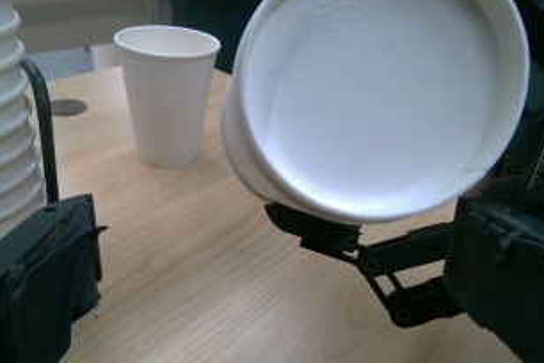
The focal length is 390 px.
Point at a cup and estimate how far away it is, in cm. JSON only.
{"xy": [171, 57], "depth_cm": 29.3}
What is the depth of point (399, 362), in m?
0.23
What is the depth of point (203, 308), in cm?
24.4
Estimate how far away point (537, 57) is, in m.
0.14
